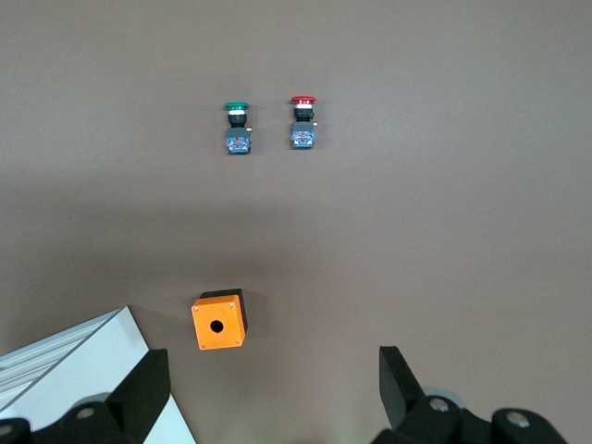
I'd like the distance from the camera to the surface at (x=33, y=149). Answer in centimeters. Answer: 59.9 centimeters
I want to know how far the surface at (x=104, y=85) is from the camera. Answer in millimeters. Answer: 577 millimeters
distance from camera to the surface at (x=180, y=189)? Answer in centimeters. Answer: 60.5 centimeters
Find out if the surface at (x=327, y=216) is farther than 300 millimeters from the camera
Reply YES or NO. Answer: YES
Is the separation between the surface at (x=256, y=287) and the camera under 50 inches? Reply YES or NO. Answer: YES
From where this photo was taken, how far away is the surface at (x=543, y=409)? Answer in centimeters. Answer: 66.0 centimeters
